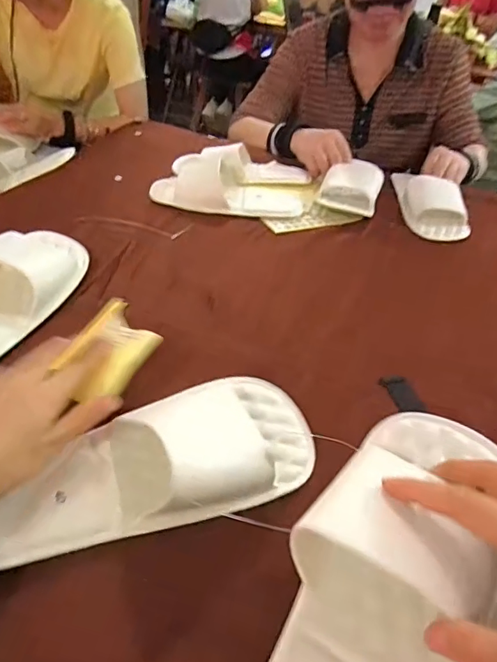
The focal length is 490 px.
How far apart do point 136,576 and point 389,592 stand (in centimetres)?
16.9

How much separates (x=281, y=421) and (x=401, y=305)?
0.871 ft

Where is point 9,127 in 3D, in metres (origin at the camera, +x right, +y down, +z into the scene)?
(-0.508, -0.434, 1.035)

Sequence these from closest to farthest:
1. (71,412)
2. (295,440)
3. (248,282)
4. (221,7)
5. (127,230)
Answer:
(71,412) → (295,440) → (248,282) → (127,230) → (221,7)

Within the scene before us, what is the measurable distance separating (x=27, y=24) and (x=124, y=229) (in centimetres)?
85.1

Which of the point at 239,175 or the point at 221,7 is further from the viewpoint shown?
the point at 221,7

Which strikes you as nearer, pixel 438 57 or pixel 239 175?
pixel 239 175

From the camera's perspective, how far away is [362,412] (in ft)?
1.482

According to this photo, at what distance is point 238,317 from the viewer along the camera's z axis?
55.1cm

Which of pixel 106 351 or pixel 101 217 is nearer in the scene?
pixel 106 351

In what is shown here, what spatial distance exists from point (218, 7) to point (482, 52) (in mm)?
1294

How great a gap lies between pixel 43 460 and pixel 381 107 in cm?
99.7

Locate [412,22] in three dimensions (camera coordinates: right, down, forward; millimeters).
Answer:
(325, -611, 960)

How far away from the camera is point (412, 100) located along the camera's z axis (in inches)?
40.40

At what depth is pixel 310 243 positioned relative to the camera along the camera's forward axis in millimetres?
694

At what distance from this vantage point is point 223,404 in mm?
388

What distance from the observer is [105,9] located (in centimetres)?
109.1

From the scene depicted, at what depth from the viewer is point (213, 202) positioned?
714mm

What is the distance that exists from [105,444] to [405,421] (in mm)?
235

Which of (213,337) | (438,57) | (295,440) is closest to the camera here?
(295,440)

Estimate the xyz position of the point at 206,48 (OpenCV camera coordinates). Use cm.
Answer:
(-21.6, -143.9, 246.9)

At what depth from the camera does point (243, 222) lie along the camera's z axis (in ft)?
2.353

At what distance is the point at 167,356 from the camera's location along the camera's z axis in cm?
48.3
